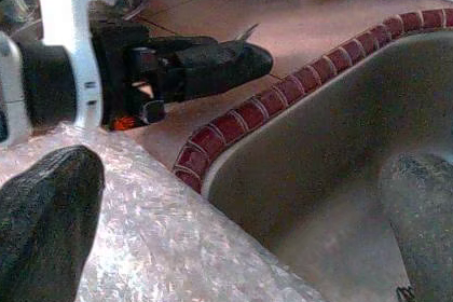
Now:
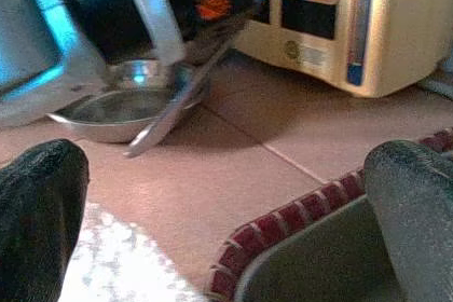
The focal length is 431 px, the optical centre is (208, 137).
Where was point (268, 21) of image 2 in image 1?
out of view
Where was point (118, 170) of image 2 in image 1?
hidden
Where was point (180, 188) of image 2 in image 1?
hidden
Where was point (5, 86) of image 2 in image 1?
moved
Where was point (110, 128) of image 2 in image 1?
hidden
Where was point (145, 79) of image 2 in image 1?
out of view
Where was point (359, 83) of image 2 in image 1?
out of view
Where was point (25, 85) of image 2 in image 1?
moved
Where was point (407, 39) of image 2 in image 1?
out of view
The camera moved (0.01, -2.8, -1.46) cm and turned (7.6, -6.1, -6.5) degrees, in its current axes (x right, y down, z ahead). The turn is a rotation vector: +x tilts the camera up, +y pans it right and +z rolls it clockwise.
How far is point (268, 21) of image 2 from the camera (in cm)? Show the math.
In image 1: out of view, so can't triangulate
Estimated depth ≈ 46.1 cm
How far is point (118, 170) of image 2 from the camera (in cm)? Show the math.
In image 1: hidden, so can't triangulate
Estimated depth ≈ 35.0 cm
